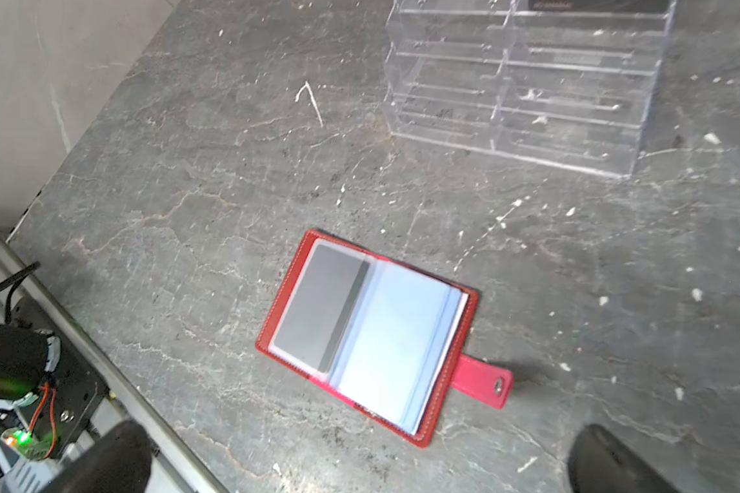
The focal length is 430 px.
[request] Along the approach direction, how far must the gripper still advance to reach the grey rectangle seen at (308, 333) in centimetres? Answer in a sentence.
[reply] The approach-axis offset between the TCP and the grey rectangle seen at (308, 333) is 20.0 cm.
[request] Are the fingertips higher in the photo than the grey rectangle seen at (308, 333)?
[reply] No.
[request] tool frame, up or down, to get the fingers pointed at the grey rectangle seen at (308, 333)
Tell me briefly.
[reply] The gripper should go down.
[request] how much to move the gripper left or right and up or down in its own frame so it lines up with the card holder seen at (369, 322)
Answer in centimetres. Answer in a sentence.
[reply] It's 0.8 cm to the right and 13.9 cm down in the gripper's frame.
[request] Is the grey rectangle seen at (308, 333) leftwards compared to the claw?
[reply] Yes.
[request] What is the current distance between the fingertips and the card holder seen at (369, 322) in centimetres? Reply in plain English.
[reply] Straight-line range from the fingertips to the card holder seen at (369, 322): 23.4 cm.
